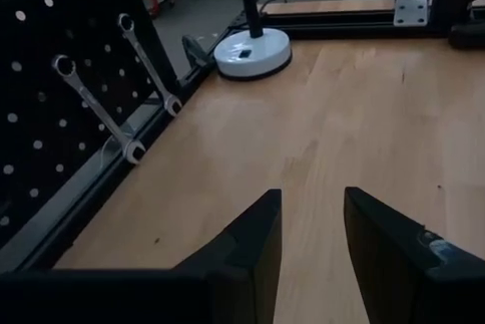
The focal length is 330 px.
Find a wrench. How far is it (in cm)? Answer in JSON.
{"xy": [64, 66], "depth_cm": 32.0}
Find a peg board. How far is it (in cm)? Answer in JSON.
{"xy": [42, 8], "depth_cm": 29.9}
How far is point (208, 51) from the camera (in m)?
0.537
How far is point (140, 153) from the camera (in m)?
0.398
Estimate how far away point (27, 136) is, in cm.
29.5
